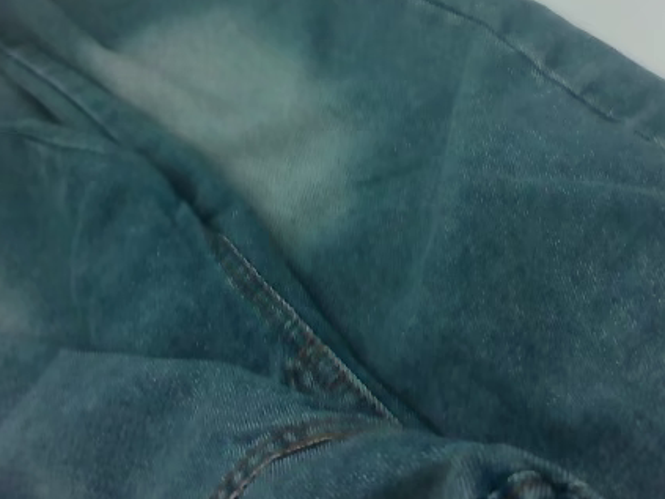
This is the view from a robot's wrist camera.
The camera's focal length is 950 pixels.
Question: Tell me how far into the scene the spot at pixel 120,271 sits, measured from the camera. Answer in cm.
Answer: 35.1 cm

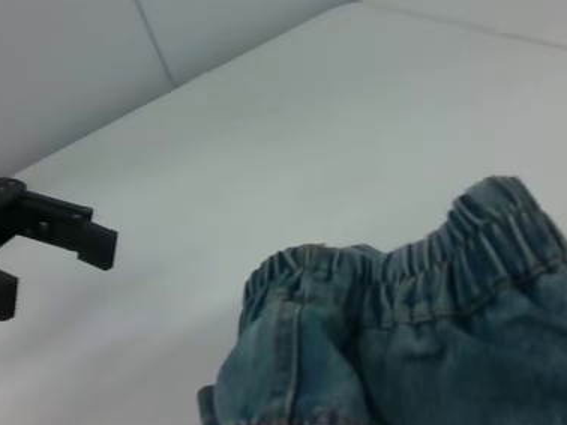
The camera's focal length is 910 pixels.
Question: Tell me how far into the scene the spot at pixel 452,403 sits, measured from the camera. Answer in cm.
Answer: 37.8 cm

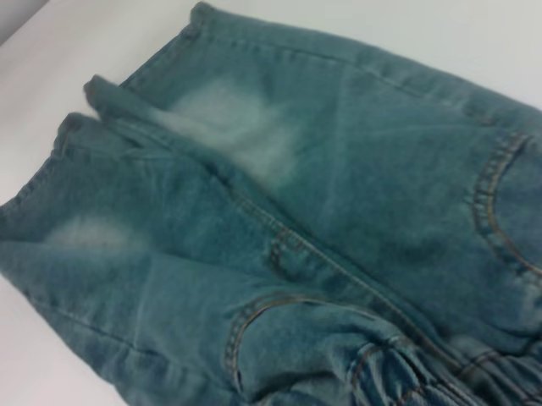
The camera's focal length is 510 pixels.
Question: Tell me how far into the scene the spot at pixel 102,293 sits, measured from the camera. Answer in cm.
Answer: 37.6 cm

